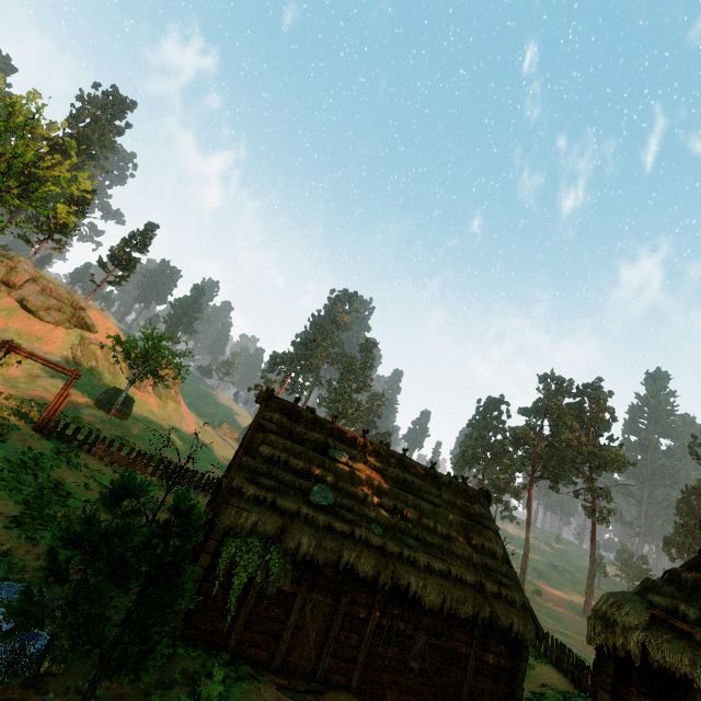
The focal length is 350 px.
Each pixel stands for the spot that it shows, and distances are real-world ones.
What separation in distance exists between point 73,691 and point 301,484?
23.3 ft

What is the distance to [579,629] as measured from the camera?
3816cm

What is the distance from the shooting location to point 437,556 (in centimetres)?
1302

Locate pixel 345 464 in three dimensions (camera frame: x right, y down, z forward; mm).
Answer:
(-207, 4814, 14742)

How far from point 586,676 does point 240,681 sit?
16.8 meters

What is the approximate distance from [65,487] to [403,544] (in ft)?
51.8

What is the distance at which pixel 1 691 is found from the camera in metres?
5.96

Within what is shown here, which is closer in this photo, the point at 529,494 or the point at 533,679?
the point at 533,679

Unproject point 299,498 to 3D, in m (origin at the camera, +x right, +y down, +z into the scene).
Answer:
(-1.76, 5.12, 12.10)

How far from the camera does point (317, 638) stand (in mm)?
10797

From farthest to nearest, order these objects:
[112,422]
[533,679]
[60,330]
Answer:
[60,330], [112,422], [533,679]

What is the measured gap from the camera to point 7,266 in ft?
138

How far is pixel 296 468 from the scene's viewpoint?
13.0 m

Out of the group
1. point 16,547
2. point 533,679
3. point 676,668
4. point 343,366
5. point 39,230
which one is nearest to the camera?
point 676,668

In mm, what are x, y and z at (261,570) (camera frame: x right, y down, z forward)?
(-2698, 6638, 10594)

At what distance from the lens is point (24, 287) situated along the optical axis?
4269cm

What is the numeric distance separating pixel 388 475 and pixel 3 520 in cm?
1397

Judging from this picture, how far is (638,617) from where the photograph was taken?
9.18m

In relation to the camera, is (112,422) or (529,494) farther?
(529,494)

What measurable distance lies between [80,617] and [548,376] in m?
71.2

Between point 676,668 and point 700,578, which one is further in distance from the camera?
point 700,578

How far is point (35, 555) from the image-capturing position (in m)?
10.9

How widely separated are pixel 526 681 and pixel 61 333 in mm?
54523
